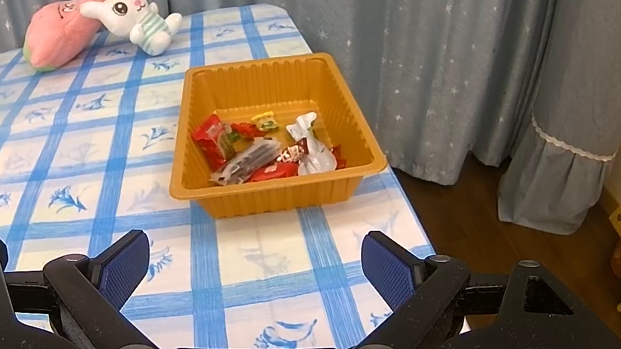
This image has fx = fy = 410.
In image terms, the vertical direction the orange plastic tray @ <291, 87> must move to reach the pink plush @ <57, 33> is up.
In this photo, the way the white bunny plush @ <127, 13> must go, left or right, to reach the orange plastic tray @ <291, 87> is right.
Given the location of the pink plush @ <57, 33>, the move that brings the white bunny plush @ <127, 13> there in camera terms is 15.0 centimetres to the left, 2.7 centimetres down and 0.5 centimetres forward.
